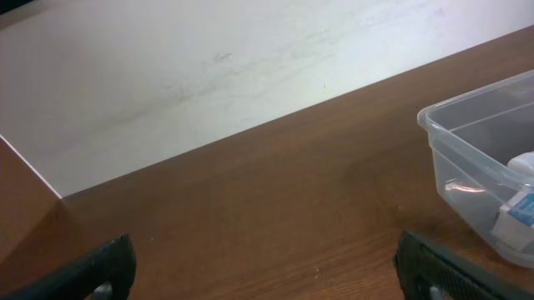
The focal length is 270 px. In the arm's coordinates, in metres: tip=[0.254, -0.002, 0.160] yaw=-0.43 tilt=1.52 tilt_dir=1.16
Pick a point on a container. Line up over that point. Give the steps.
Container: at (479, 124)
Where the gripper would land: below the picture
Offset right in the picture ≈ 0.195 m
Offset up in the picture ≈ 0.189 m
Picture right, in the arm's axes = (cos(yaw), sin(yaw)) = (cos(-0.43), sin(-0.43)) = (0.909, -0.417)
Picture up, in the arm's axes = (-sin(yaw), cos(yaw)) = (0.417, 0.909)
Move = offset right × picture right + offset up × picture up = 0.195 × (0.909, -0.417) + 0.189 × (0.417, 0.909) = (0.256, 0.090) m
Goal = tip + move = (0.254, -0.002) + (0.256, 0.090) = (0.510, 0.088) m
Distance to move = √(0.256² + 0.090²) = 0.271 m
Lined up before moving (within 0.02 m)? 0.271 ≥ 0.02, so no
